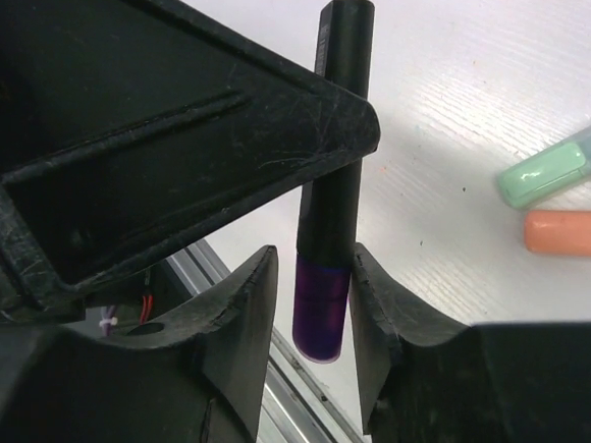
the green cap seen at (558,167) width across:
23 millimeters
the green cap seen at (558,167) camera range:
212 millimeters
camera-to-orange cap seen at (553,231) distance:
207 millimeters
